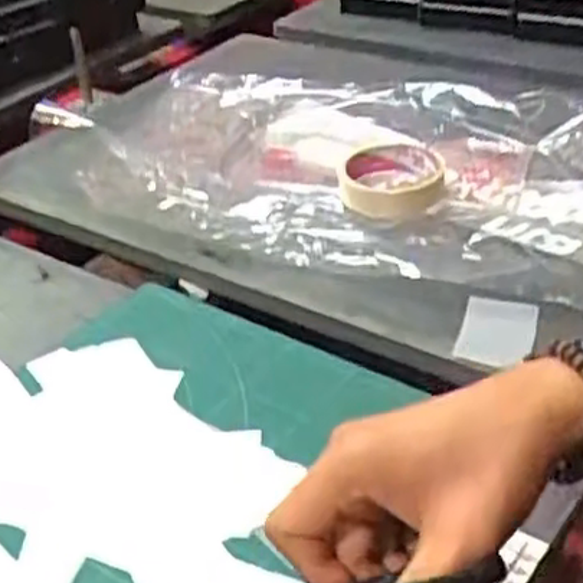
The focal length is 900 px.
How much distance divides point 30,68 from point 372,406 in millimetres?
716

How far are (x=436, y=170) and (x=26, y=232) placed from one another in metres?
0.384

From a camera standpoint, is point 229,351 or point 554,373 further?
point 229,351

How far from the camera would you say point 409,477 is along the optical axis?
1.151 ft

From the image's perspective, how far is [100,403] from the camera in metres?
0.563

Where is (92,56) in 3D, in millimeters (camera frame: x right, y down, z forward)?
(-258, -303, 1184)

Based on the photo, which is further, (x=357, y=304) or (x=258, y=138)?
(x=258, y=138)

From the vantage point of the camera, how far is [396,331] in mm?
626

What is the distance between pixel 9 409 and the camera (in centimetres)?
57.1

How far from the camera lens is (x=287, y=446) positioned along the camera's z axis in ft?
1.740

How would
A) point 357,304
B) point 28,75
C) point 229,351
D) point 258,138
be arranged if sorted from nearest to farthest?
1. point 229,351
2. point 357,304
3. point 258,138
4. point 28,75

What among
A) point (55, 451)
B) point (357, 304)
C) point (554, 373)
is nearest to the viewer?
point (554, 373)

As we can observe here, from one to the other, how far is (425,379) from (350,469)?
253 millimetres

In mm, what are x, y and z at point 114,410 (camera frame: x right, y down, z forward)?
(-110, 75, 556)

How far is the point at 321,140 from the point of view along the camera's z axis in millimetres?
895

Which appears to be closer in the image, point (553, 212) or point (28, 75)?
point (553, 212)

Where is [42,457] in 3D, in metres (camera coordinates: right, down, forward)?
(-0.147, 0.098, 0.525)

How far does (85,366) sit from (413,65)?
638 mm

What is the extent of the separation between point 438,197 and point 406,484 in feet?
1.427

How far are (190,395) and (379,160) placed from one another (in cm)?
31.9

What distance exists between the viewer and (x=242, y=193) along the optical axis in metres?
0.812

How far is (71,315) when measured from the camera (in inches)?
25.73

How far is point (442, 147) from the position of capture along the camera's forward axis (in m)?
0.811
